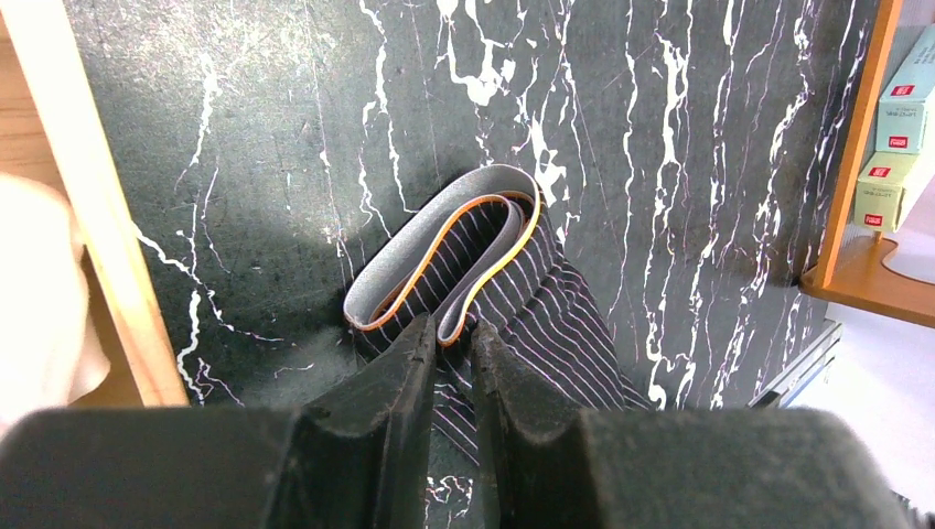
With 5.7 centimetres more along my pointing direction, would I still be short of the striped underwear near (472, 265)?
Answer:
No.
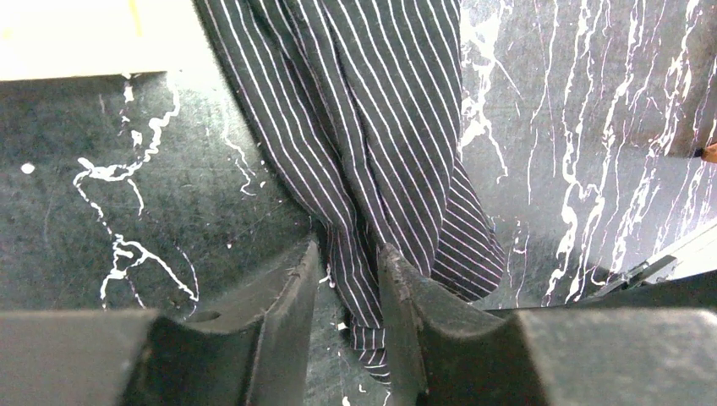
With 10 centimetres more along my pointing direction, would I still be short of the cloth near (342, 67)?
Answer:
No.
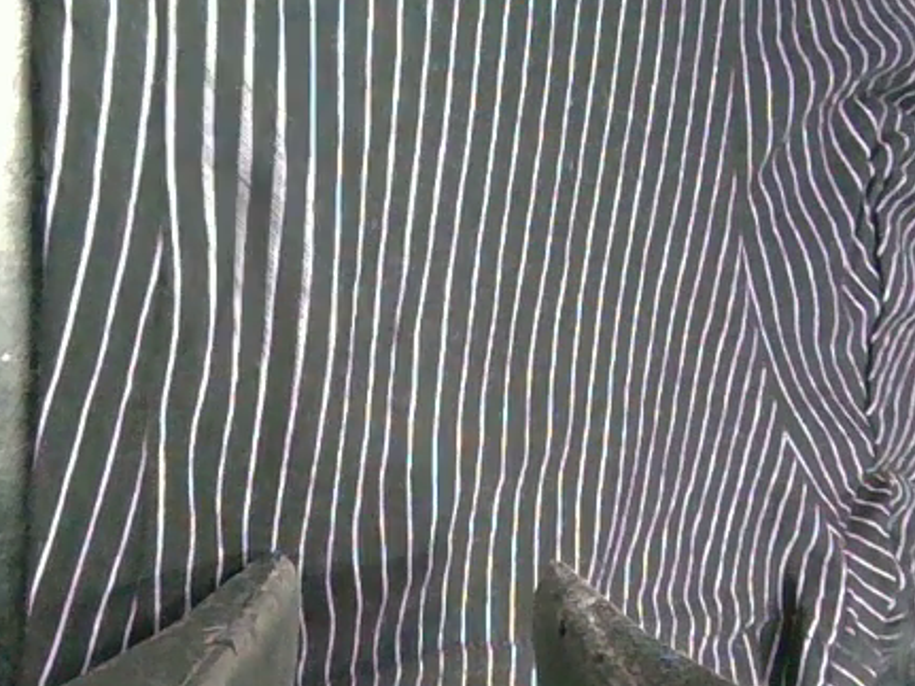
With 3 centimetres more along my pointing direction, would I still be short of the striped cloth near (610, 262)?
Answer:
Yes.
